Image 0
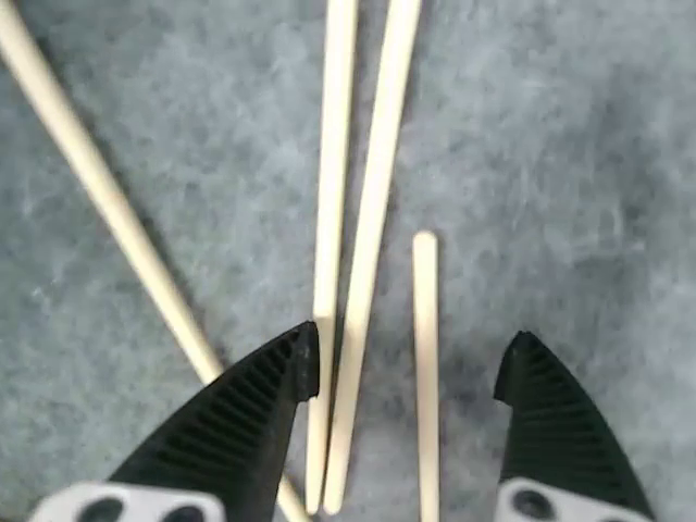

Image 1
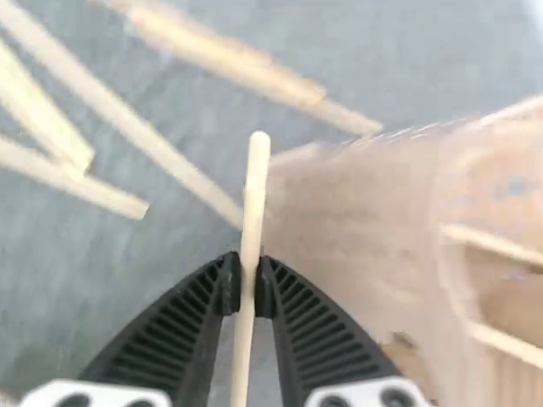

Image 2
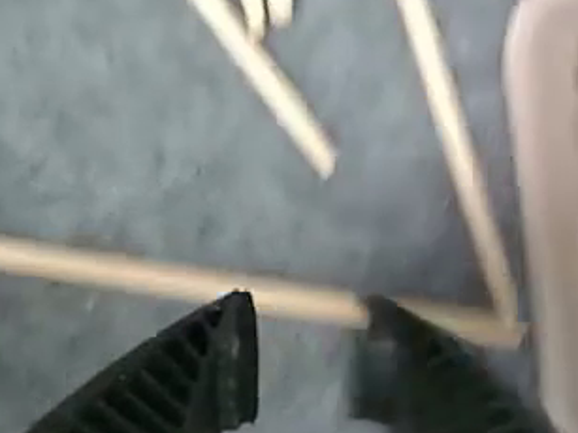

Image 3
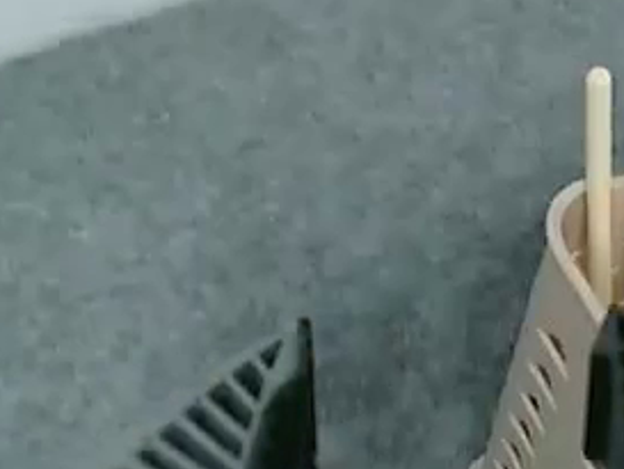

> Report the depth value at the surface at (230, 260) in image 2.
22.5 cm
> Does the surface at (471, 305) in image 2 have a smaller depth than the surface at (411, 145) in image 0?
no
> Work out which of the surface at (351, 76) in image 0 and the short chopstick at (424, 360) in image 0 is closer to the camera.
the surface at (351, 76) in image 0
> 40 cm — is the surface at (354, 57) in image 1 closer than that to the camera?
yes
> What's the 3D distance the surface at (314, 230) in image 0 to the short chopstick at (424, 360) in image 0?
4.5 cm
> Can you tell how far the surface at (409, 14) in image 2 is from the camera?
20.7 cm
